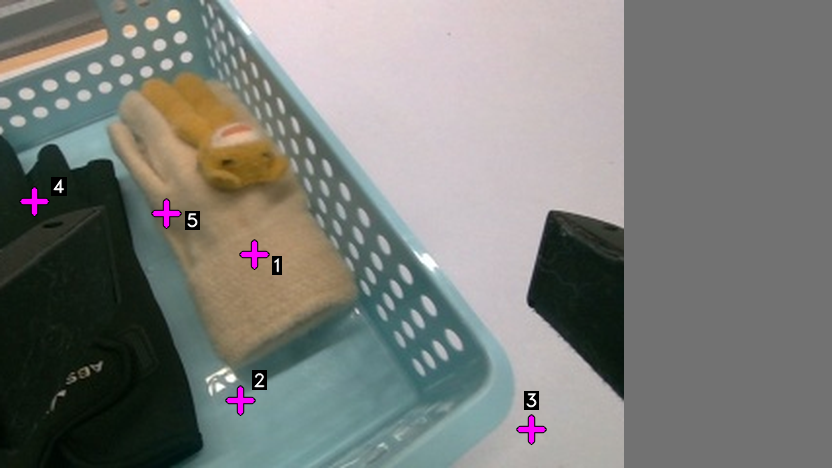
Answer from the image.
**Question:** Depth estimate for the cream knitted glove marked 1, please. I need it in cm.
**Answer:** 19.7 cm

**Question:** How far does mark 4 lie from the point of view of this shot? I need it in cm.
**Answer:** 22.7 cm

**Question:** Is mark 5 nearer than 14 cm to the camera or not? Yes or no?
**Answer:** no

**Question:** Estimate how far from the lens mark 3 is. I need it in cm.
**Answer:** 20.7 cm

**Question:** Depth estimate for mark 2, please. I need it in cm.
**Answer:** 20.5 cm

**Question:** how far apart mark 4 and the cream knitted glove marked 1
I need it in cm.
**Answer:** 13.4 cm

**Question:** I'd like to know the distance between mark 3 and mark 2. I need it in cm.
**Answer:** 14.1 cm

